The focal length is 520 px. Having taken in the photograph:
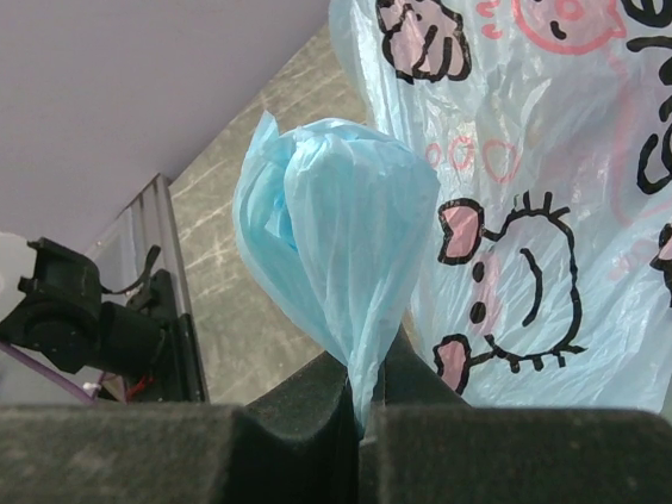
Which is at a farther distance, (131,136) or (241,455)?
(131,136)

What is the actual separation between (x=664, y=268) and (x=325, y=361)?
0.135 metres

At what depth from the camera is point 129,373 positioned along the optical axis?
0.511m

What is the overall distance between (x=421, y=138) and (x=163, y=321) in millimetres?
428

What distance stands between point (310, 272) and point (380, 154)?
0.081 feet

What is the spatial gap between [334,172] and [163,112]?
668 millimetres

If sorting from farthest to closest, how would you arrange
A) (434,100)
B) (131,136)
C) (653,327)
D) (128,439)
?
(131,136), (434,100), (653,327), (128,439)

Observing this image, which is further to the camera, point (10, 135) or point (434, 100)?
point (10, 135)

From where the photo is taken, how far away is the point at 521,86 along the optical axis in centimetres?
17.8

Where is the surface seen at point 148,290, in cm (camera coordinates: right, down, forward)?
(-20.3, 4.2, 59.3)

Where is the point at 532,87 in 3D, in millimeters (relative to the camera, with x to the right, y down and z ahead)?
(70, -59, 178)

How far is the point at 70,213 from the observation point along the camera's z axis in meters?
0.748

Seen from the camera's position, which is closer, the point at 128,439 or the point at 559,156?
the point at 128,439

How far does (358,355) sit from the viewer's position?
0.093 meters

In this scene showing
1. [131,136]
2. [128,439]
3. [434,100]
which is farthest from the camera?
[131,136]

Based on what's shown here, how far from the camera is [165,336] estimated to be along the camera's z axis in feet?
1.736

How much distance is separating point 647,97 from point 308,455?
19.0 cm

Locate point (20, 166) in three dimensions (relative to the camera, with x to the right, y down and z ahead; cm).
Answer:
(-38.8, -10.6, 68.7)

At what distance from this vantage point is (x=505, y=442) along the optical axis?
3.1 centimetres

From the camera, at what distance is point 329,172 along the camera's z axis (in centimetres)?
9.0

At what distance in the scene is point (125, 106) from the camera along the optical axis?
0.680 m

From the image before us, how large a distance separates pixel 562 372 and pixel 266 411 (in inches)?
5.25

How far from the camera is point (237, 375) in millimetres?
454
